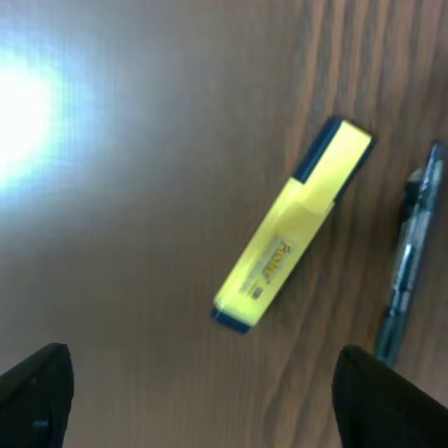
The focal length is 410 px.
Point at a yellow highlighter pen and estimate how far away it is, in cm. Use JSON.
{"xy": [339, 149], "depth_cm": 18.5}
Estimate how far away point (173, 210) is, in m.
0.208
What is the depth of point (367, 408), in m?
0.077
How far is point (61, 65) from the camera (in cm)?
18.9
